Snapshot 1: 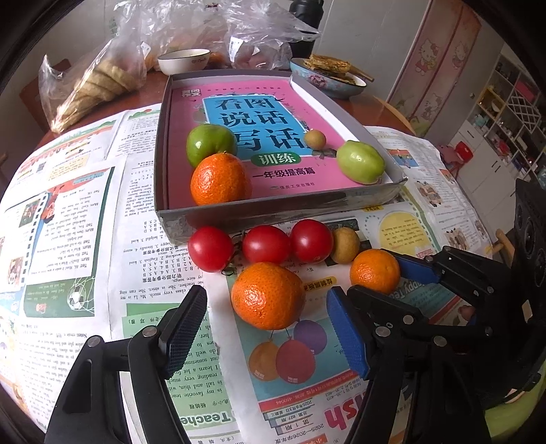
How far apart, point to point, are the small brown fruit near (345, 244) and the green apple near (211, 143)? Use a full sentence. The 3D distance between the small brown fruit near (345, 244) and the green apple near (211, 143) comes to 4.9 inches.
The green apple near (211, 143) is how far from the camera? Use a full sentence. The green apple near (211, 143) sits 5.6 inches from the camera.
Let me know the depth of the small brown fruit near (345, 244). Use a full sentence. The z-distance from the camera to the small brown fruit near (345, 244) is 5.7 inches.
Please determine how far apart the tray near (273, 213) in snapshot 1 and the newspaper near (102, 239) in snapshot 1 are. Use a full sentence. The estimated distance from the newspaper near (102, 239) in snapshot 1 to the tray near (273, 213) in snapshot 1 is 5.6 inches.
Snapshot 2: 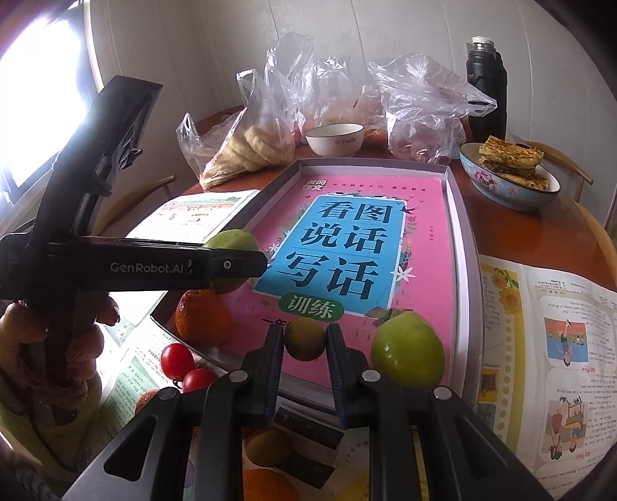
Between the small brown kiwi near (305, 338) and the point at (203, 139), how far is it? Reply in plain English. Straight-line distance, the point at (203, 139) to the small brown kiwi near (305, 338): 17.6 inches.
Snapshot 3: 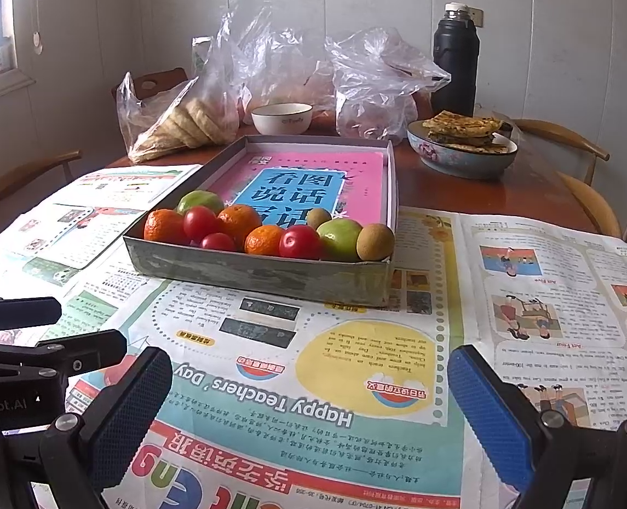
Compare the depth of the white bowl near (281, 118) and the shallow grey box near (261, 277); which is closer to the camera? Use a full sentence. The white bowl near (281, 118) and the shallow grey box near (261, 277) differ in depth, and the closer of them is the shallow grey box.
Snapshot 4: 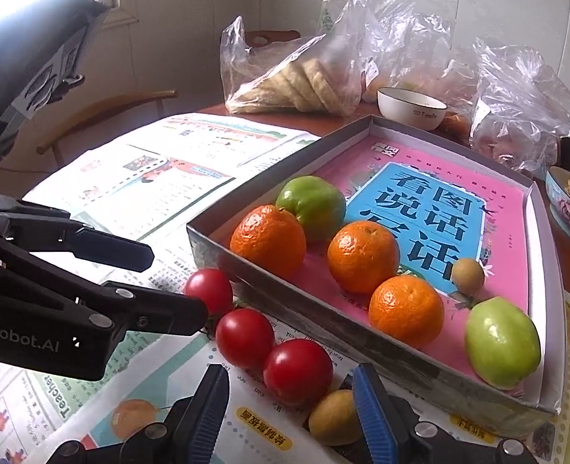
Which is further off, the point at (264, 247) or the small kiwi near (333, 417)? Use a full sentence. For the point at (264, 247) versus the small kiwi near (333, 417), the deeper object is the point at (264, 247).
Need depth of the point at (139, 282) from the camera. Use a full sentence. The estimated depth of the point at (139, 282) from the camera is 7.6 inches.
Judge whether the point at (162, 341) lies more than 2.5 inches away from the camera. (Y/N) Y
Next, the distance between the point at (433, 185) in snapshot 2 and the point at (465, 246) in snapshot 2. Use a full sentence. The distance from the point at (433, 185) in snapshot 2 to the point at (465, 246) in snapshot 2 is 5.5 inches.
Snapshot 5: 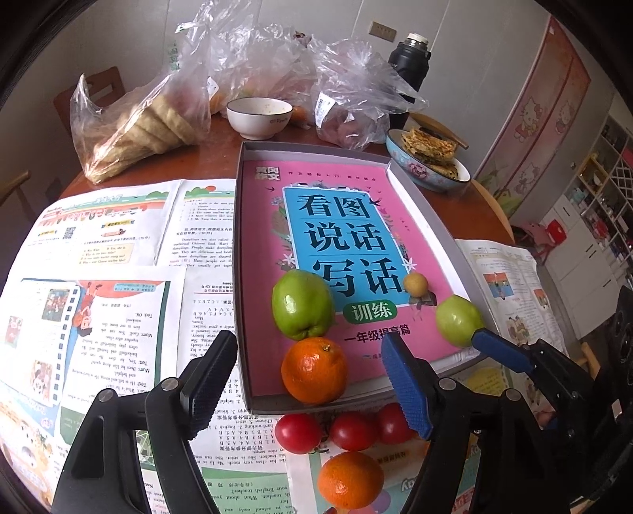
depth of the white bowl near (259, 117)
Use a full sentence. The distance from the camera to the white bowl near (259, 117) is 12.3 inches.
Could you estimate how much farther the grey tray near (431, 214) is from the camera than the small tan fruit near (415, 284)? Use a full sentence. The distance from the camera to the grey tray near (431, 214) exceeds that to the small tan fruit near (415, 284) by 2.5 inches.
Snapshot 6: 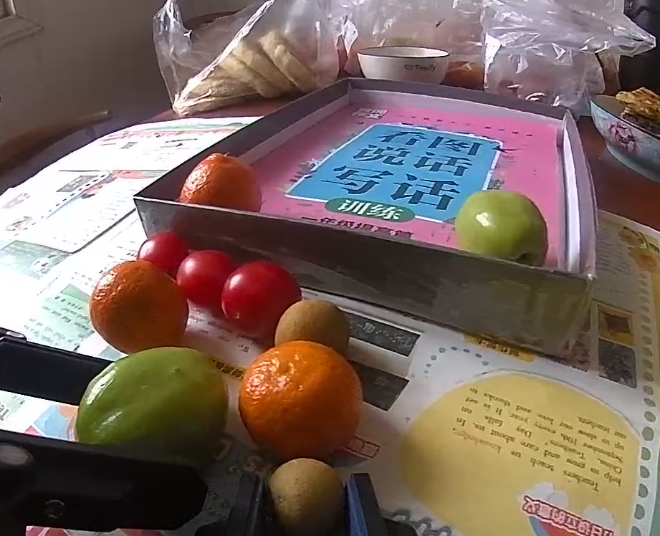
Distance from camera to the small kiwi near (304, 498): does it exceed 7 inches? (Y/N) N
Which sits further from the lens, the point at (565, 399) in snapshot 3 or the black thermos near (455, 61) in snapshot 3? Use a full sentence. For the black thermos near (455, 61) in snapshot 3 versus the point at (565, 399) in snapshot 3, the deeper object is the black thermos near (455, 61) in snapshot 3.
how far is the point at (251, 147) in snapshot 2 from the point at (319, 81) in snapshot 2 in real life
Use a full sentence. As the crow flies, the point at (319, 81) in snapshot 2 to the point at (251, 147) in snapshot 2 is 7.6 inches.
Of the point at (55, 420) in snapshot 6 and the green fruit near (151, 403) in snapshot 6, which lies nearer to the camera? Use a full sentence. In the depth comparison of the point at (55, 420) in snapshot 6 and the green fruit near (151, 403) in snapshot 6, the closer one is the green fruit near (151, 403) in snapshot 6.
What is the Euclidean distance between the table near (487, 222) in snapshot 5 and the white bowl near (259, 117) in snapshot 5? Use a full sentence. The distance from the table near (487, 222) in snapshot 5 to the white bowl near (259, 117) in snapshot 5 is 18.2 inches.
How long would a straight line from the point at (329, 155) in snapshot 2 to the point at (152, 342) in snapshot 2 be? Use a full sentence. The vector from the point at (329, 155) in snapshot 2 to the point at (152, 342) in snapshot 2 has a length of 15.7 inches.
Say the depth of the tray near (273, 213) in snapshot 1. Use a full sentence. From the look of it, the tray near (273, 213) in snapshot 1 is 5.9 inches from the camera.
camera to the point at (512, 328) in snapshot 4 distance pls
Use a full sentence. Looking through the camera, the point at (512, 328) in snapshot 4 is about 4.4 inches away.
